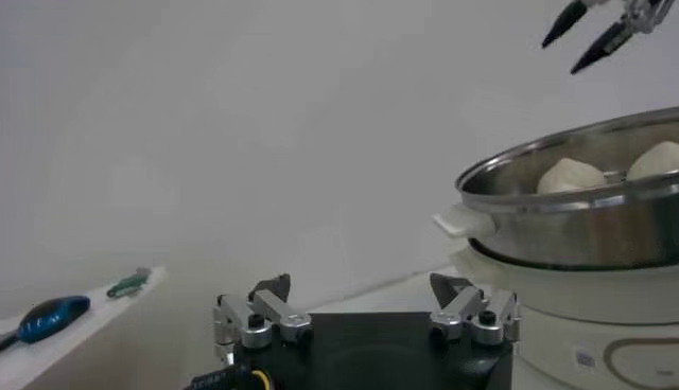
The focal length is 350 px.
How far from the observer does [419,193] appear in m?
0.700

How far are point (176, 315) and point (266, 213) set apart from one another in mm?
295

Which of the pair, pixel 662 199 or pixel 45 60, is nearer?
pixel 662 199

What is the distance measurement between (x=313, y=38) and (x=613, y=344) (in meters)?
0.609

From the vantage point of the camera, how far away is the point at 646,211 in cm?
25.8

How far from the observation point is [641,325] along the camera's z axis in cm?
28.9

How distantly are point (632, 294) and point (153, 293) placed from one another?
771 millimetres

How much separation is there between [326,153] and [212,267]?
12.91 inches

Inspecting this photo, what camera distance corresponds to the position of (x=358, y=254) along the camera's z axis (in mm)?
718

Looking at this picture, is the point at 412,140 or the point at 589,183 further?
the point at 412,140

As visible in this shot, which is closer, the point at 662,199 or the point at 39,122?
the point at 662,199

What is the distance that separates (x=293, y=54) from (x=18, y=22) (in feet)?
1.566

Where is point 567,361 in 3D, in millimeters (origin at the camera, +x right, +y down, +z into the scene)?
(221, 162, 340)

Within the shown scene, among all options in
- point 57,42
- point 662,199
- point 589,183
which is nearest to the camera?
point 662,199

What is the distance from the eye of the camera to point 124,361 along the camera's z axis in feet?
2.451

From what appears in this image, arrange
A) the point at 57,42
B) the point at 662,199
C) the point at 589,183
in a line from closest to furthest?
1. the point at 662,199
2. the point at 589,183
3. the point at 57,42

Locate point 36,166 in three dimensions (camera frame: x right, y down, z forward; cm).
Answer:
(-57.6, -5.9, 64.9)

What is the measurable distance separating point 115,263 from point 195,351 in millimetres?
250

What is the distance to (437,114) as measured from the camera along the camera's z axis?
2.204 ft

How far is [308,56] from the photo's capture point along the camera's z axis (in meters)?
0.639

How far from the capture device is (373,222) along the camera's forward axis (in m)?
0.707

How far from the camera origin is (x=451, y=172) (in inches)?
27.36

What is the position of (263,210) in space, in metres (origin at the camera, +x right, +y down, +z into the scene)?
(-0.156, 0.024, 0.689)
